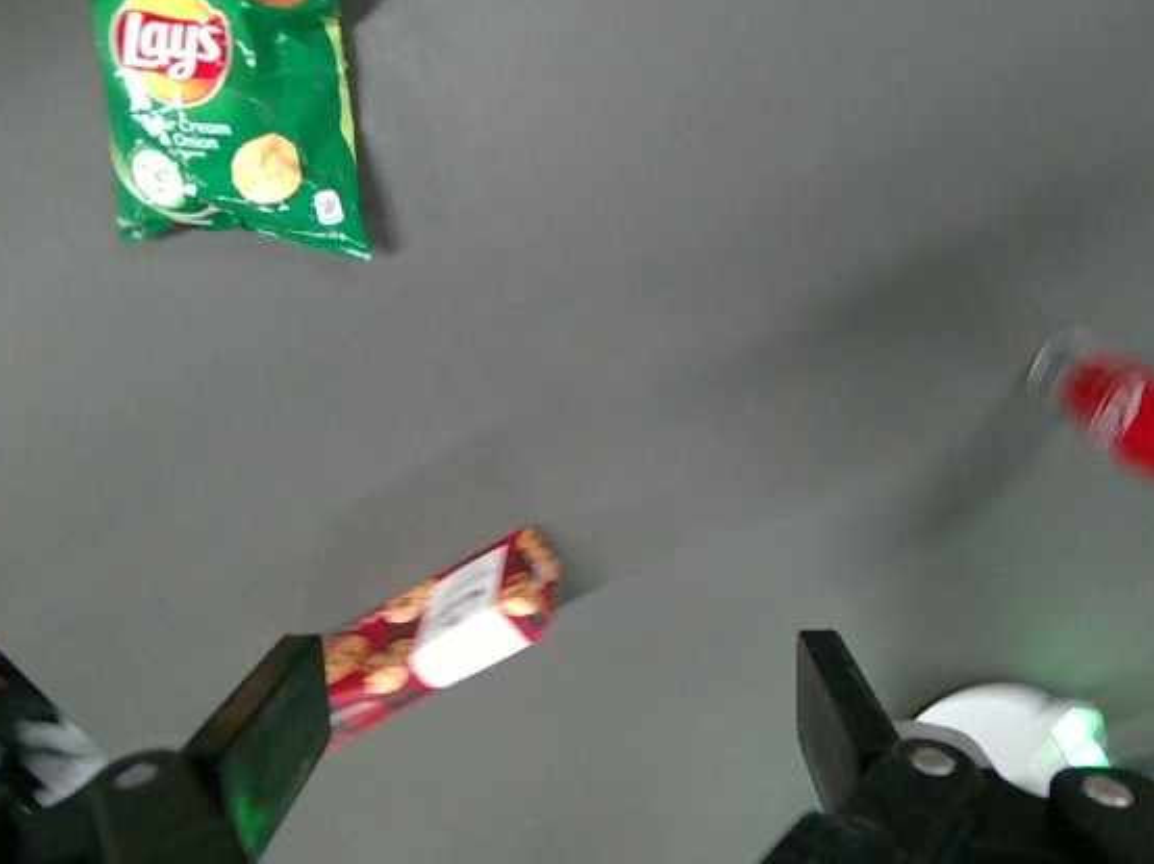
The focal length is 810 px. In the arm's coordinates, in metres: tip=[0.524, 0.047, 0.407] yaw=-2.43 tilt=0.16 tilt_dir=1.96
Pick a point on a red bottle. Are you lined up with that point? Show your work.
Red bottle: pixel (1150, 429)
Where the gripper would land: (624, 264)
Gap right in the picture ≈ 0.285 m
Gap up in the picture ≈ -0.063 m
Picture right, in the arm's axes = (cos(yaw), sin(yaw)) = (cos(-2.43), sin(-2.43)) = (-0.757, -0.653)
Picture up, in the arm's axes = (-sin(yaw), cos(yaw)) = (0.653, -0.757)
Move = gap right × picture right + gap up × picture up = 0.285 × (-0.757, -0.653) + (-0.063) × (0.653, -0.757) = (-0.257, -0.138) m
Goal = tip + move = (0.524, 0.047) + (-0.257, -0.138) = (0.267, -0.091) m
Distance to move = √((-0.257)² + (-0.138)²) = 0.292 m
Lined up (within 0.02 m)? 0.292 ≥ 0.02, so no
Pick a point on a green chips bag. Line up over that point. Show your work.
Green chips bag: pixel (213, 63)
Where the gripper would land: (624, 264)
Gap right in the picture ≈ -0.219 m
Gap up in the picture ≈ 0.126 m
Picture right, in the arm's axes = (cos(yaw), sin(yaw)) = (cos(-2.43), sin(-2.43)) = (-0.757, -0.653)
Picture up, in the arm's axes = (-sin(yaw), cos(yaw)) = (0.653, -0.757)
Move = gap right × picture right + gap up × picture up = -0.219 × (-0.757, -0.653) + 0.126 × (0.653, -0.757) = (0.248, 0.048) m
Goal = tip + move = (0.524, 0.047) + (0.248, 0.048) = (0.772, 0.095) m
Distance to move = √(0.248² + 0.048²) = 0.253 m
Lined up already (within 0.02 m)? 0.253 ≥ 0.02, so no
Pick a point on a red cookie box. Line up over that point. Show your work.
Red cookie box: pixel (442, 636)
Where the gripper would land: (624, 264)
Gap right in the picture ≈ -0.123 m
Gap up in the picture ≈ -0.242 m
Picture right, in the arm's axes = (cos(yaw), sin(yaw)) = (cos(-2.43), sin(-2.43)) = (-0.757, -0.653)
Picture up, in the arm's axes = (-sin(yaw), cos(yaw)) = (0.653, -0.757)
Move = gap right × picture right + gap up × picture up = -0.123 × (-0.757, -0.653) + (-0.242) × (0.653, -0.757) = (-0.065, 0.264) m
Goal = tip + move = (0.524, 0.047) + (-0.065, 0.264) = (0.459, 0.311) m
Distance to move = √((-0.065)² + 0.264²) = 0.272 m
Lined up already (within 0.02 m)? 0.272 ≥ 0.02, so no
